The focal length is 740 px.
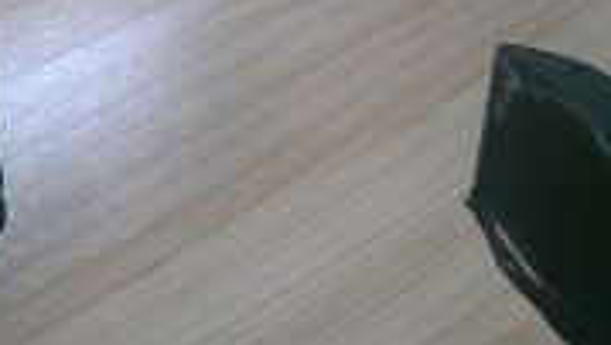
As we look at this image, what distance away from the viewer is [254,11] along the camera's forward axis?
6.81 inches

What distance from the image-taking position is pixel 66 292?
0.13 m

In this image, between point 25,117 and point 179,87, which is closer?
point 25,117

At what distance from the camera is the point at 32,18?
0.467 feet

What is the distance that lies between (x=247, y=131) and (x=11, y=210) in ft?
0.18

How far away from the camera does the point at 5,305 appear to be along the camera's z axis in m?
0.12

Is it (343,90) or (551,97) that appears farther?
(343,90)

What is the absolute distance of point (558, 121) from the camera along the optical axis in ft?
0.30

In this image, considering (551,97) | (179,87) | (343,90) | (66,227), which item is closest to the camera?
(551,97)

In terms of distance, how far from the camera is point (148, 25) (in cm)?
15.6

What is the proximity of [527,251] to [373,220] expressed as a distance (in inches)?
2.79

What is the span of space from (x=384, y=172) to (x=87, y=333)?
0.260ft

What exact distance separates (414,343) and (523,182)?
0.07 metres

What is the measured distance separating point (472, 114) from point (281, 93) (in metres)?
0.06

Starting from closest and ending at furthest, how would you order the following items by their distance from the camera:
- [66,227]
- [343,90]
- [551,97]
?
[551,97]
[66,227]
[343,90]

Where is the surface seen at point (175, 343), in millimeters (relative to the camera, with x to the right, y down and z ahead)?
(-24, 31, 138)

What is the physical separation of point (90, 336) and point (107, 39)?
0.198ft

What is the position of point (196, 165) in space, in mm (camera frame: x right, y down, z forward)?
(-23, -1, 152)

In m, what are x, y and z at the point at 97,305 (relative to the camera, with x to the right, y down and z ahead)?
(-0.038, 0.024, 0.132)

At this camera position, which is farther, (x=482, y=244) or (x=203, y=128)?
(x=482, y=244)

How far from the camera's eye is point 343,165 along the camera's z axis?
0.17 m

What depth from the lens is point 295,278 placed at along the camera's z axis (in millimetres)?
156

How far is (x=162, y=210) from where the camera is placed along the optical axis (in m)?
0.14
